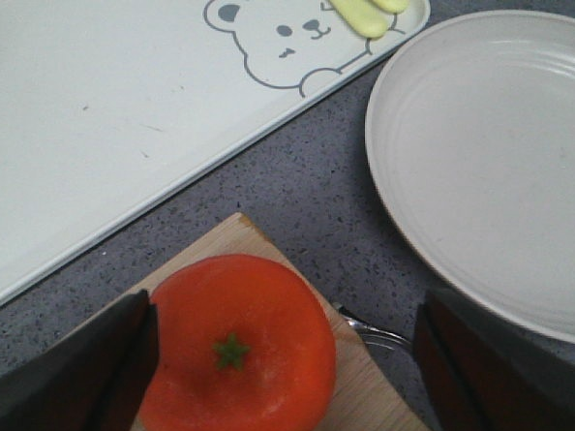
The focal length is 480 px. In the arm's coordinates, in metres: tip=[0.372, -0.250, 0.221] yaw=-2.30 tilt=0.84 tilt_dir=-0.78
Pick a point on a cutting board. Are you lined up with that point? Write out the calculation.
Cutting board: pixel (369, 426)
Where the gripper would land, going straight down: (275, 369)
Gap right in the image ≈ 0.040 m
Gap up in the image ≈ -0.011 m
Image right, in the arm's axes = (cos(yaw), sin(yaw)) = (cos(-2.30), sin(-2.30)) = (-0.666, -0.746)
Image up, in the arm's axes = (-sin(yaw), cos(yaw)) = (0.746, -0.666)
Move = gap right × image right + gap up × image up = 0.040 × (-0.666, -0.746) + (-0.011) × (0.746, -0.666) = (-0.035, -0.023) m
Goal = tip + move = (0.372, -0.250) + (-0.035, -0.023) = (0.337, -0.273) m
Length of the move = √((-0.035)² + (-0.023)²) = 0.042 m
Lined up (within 0.02 m)? 0.042 ≥ 0.02, so no
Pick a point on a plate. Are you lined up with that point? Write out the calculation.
Plate: pixel (481, 113)
Where the gripper would land, going straight down: (275, 369)
Gap right in the image ≈ 0.117 m
Gap up in the image ≈ 0.154 m
Image right, in the arm's axes = (cos(yaw), sin(yaw)) = (cos(-2.30), sin(-2.30)) = (-0.666, -0.746)
Image up, in the arm's axes = (-sin(yaw), cos(yaw)) = (0.746, -0.666)
Move = gap right × image right + gap up × image up = 0.117 × (-0.666, -0.746) + 0.154 × (0.746, -0.666) = (0.037, -0.190) m
Goal = tip + move = (0.372, -0.250) + (0.037, -0.190) = (0.409, -0.440) m
Length of the move = √(0.037² + (-0.190)²) = 0.194 m
Lined up (within 0.02 m)? 0.194 ≥ 0.02, so no
